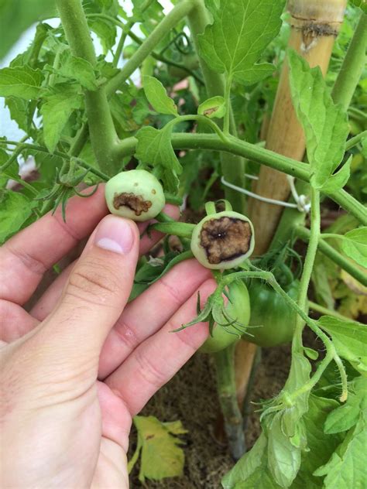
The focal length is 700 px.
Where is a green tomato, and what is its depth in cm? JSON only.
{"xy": [234, 312], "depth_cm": 35.9}
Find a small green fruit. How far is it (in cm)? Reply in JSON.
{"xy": [223, 240], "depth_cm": 32.5}
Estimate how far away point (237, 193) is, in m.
0.428
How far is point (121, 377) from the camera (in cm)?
39.3
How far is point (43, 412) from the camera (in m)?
0.320
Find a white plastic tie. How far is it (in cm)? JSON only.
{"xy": [298, 198], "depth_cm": 40.7}
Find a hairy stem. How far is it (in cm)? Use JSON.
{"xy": [307, 265], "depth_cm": 32.8}
